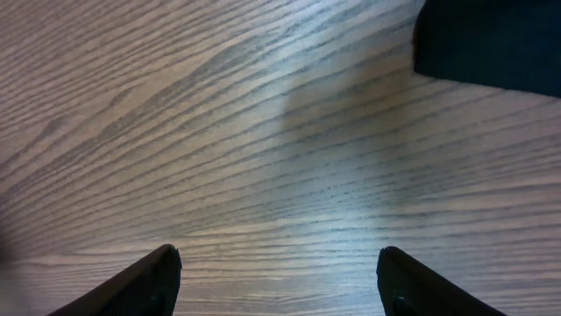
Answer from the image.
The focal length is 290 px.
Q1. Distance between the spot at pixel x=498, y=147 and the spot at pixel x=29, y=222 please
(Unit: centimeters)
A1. About 39.4 centimeters, straight-line.

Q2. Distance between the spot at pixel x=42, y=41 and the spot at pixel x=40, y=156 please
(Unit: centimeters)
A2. About 9.9 centimeters, straight-line.

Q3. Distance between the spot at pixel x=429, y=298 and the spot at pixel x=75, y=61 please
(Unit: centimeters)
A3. About 23.9 centimeters, straight-line.

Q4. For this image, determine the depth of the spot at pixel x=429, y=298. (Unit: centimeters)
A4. 6.4 centimeters or so.

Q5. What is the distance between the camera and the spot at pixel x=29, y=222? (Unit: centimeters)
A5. Maybe 28.0 centimeters.

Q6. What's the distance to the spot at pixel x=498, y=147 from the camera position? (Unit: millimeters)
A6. Close to 152 millimeters.

